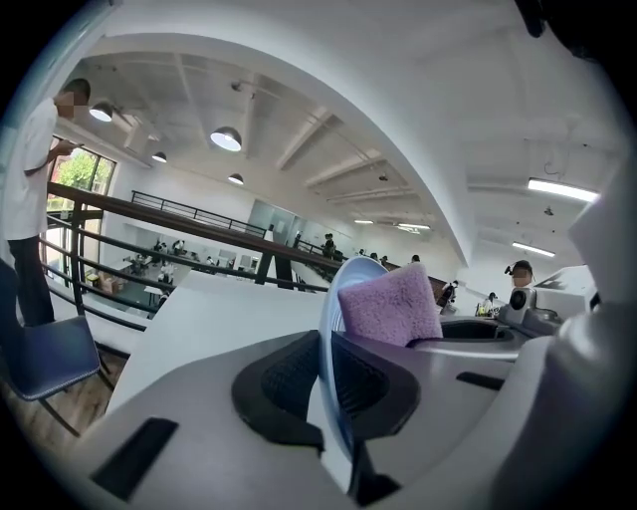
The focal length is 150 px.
### Which is nearer to the camera, would you say: pixel [198, 222] or the cloth @ [390, 306]?
The cloth @ [390, 306]

### Which is nearer to the camera, would you say: pixel [322, 298] or pixel [272, 140]?
Pixel [322, 298]

### Which is nearer to the camera, would you say: pixel [195, 284] or pixel [289, 124]?
Pixel [195, 284]

### Which is nearer to the camera, would you say: pixel [412, 193] or pixel [428, 328]?
Pixel [428, 328]

### need distance the cloth @ [390, 306] to pixel [412, 193]
~494.8 cm

